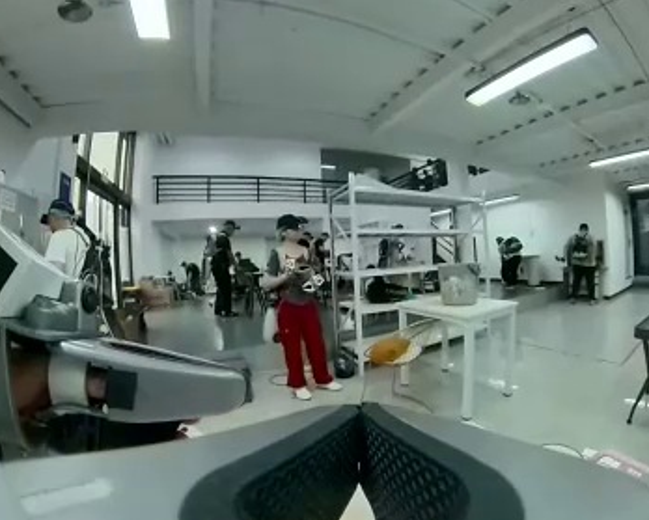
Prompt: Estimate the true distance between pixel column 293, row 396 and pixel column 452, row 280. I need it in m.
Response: About 1.67 meters

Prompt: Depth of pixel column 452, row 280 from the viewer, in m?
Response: About 1.99 meters

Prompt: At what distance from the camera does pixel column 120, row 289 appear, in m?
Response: About 5.65 meters

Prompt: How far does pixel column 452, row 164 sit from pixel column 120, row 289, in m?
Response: About 7.03 meters

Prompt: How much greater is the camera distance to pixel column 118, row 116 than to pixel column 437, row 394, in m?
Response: About 0.45 meters

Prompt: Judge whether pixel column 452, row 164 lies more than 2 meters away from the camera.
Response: Yes

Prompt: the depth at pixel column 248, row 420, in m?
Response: About 1.97 meters

